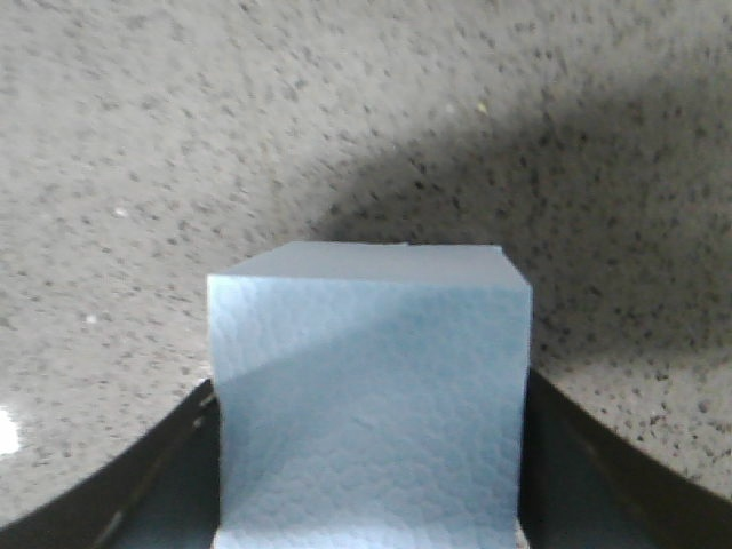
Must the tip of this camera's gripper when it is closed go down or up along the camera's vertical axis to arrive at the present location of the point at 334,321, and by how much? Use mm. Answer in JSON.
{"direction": "up", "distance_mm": 21}

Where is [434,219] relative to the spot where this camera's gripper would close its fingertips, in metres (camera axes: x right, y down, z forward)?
(0.018, -0.044, 0.049)

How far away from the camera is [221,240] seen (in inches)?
6.94

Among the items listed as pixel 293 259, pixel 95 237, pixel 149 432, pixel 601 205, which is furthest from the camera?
pixel 95 237

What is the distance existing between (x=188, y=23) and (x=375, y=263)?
99 millimetres

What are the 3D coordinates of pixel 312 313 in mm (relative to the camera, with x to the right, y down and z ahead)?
(-9, 10, 104)

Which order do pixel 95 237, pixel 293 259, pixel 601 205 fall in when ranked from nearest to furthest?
pixel 293 259, pixel 601 205, pixel 95 237

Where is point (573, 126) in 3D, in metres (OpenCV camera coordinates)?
(0.058, -0.037, 0.156)

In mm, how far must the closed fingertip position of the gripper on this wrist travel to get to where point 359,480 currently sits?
14

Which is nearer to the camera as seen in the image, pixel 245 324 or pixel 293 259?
pixel 245 324

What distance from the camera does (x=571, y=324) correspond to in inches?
6.42

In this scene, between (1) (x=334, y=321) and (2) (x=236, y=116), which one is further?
(2) (x=236, y=116)

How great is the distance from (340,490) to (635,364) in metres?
0.10

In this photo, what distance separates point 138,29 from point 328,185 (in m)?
0.07

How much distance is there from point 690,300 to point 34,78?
206mm

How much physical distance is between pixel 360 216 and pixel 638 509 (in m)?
0.12

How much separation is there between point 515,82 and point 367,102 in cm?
4.1

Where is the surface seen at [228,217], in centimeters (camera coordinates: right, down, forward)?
(-4.2, -1.3, 17.5)

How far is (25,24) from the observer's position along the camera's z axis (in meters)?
0.18

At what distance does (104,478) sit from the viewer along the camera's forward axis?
0.08 m

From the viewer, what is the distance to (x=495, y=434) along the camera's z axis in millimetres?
102

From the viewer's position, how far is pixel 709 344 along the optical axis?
0.16 m

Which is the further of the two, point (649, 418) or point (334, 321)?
point (649, 418)

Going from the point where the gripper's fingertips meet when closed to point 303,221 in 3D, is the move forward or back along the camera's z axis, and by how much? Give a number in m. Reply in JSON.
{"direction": "forward", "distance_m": 0.055}

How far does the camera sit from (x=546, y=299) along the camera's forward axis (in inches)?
6.43

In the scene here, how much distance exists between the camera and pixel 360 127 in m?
0.17

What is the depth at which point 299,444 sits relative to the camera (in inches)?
4.19
